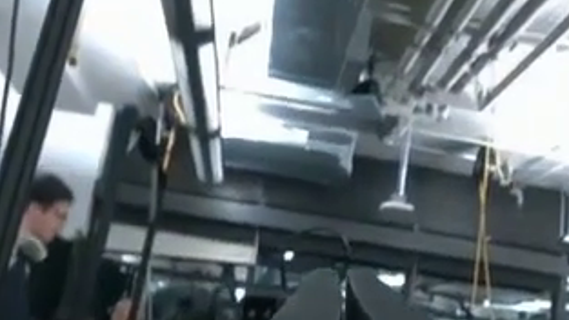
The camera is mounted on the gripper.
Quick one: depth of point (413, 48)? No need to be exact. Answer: 336 centimeters
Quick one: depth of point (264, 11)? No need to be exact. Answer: 325 centimeters
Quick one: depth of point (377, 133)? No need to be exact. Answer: 407 centimeters
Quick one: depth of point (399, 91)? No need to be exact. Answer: 381 centimeters
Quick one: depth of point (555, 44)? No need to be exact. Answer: 317 centimeters
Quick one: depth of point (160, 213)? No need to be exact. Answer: 453 centimeters
